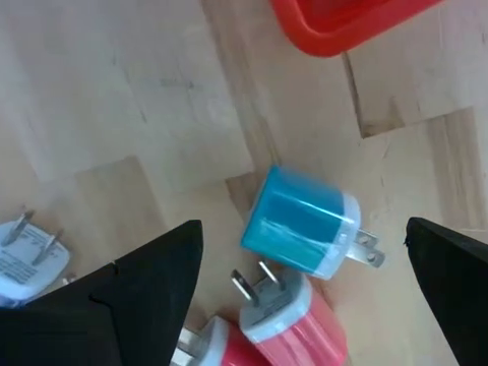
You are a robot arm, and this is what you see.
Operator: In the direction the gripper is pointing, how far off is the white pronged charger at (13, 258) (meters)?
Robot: Around 0.012 m
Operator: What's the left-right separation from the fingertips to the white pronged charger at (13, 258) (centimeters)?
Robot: Left: 11.4 cm
